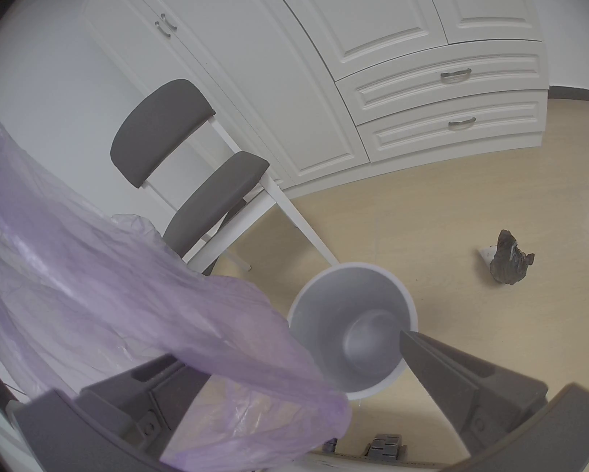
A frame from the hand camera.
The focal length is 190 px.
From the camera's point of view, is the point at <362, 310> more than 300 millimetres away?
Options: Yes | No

Yes

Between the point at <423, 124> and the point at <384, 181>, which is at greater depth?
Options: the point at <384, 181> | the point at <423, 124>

the point at <384, 181>

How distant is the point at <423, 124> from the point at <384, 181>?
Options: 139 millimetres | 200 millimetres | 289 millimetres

289 millimetres

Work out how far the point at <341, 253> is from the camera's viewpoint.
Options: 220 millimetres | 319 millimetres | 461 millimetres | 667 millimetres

667 millimetres

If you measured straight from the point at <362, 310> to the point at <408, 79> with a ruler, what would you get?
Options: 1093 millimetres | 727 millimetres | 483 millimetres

727 millimetres

